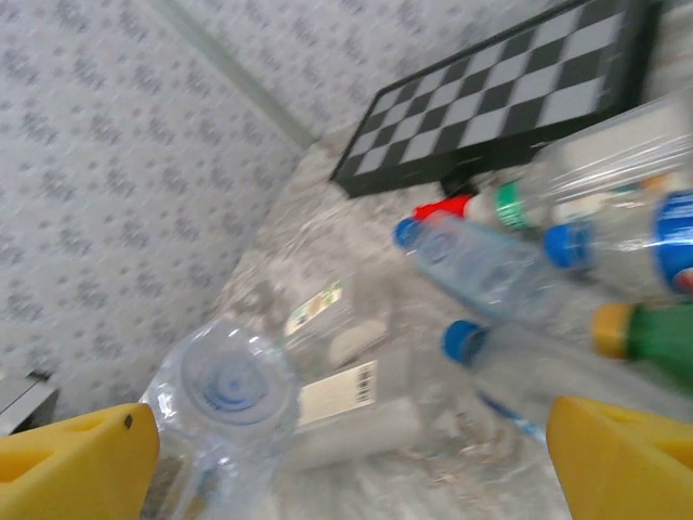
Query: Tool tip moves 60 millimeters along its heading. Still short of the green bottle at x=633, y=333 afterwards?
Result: Yes.
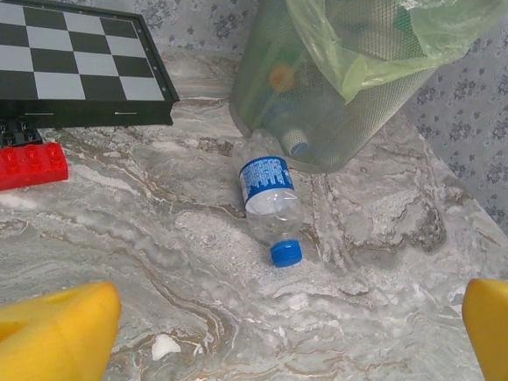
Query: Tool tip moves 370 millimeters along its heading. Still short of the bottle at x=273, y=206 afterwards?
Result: No.
